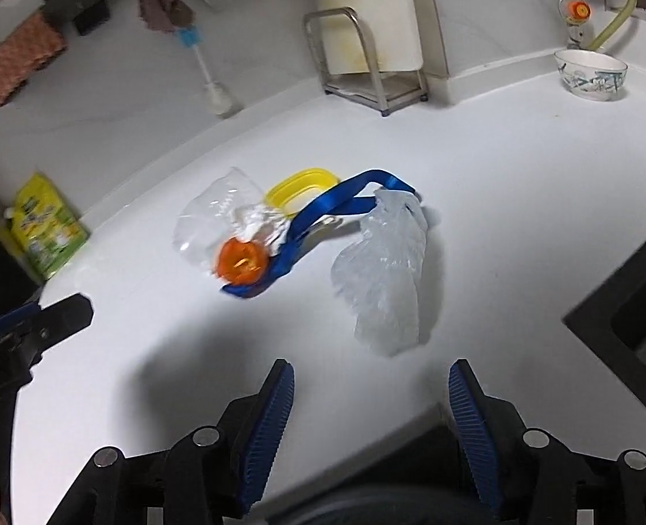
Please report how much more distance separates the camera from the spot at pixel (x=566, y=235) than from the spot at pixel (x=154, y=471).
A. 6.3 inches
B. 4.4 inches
A
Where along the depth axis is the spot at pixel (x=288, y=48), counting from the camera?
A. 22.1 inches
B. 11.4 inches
A
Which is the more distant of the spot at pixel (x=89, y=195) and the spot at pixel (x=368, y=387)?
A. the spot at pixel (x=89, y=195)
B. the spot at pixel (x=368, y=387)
A
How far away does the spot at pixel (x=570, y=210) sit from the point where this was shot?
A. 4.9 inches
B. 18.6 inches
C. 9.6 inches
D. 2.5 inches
C
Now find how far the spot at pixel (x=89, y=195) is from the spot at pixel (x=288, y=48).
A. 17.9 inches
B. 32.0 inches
A
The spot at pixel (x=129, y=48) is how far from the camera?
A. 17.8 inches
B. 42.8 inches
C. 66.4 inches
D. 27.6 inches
A
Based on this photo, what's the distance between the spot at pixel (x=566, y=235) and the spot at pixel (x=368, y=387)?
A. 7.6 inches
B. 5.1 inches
A
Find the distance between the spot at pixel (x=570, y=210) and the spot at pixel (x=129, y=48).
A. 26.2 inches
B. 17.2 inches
A
